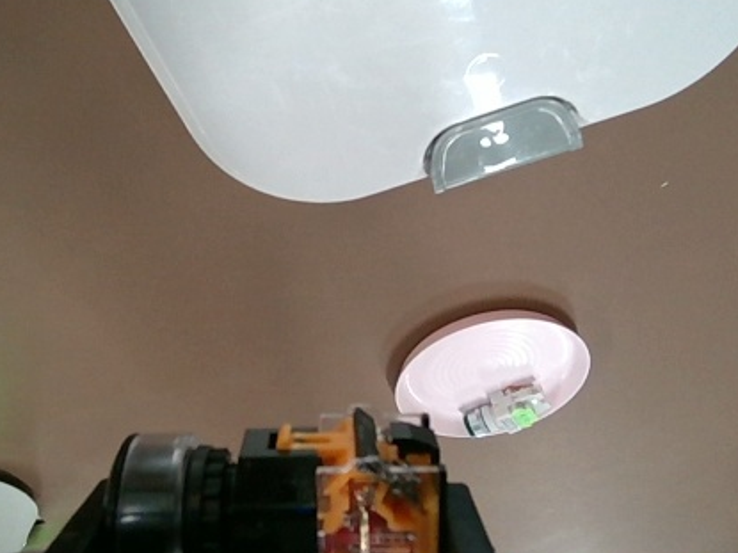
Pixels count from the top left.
1. the camera and pixel (176, 233) less than 22 centimetres apart? Return a boolean.
False
2. How far is pixel (272, 66) from where the picture was taken? Answer in a sentence.
The camera is separated from pixel (272, 66) by 25.3 centimetres.
3. Say how much deeper pixel (585, 411) sits than pixel (408, 429). Answer in a sentence.
The difference in camera distance, pixel (585, 411) minus pixel (408, 429), is 60.0 centimetres.
4. which one is more distant pixel (568, 290) or the switch located at (363, 525)
Answer in a sentence.
Given pixel (568, 290) and the switch located at (363, 525), the farther one from the lens is pixel (568, 290).
5. How far does the camera sit from pixel (703, 146)? Answer in a sentence.
The distance from the camera to pixel (703, 146) is 51.1 centimetres.
6. From this vantage point, how far off is pixel (13, 0)? Answer in a sentence.
Along the camera's viewing axis, pixel (13, 0) is 36.6 centimetres out.
7. What's the distance between pixel (13, 0) and the switch located at (363, 525)? Answer in a sentence.
The estimated distance from the switch located at (363, 525) to pixel (13, 0) is 36.3 centimetres.
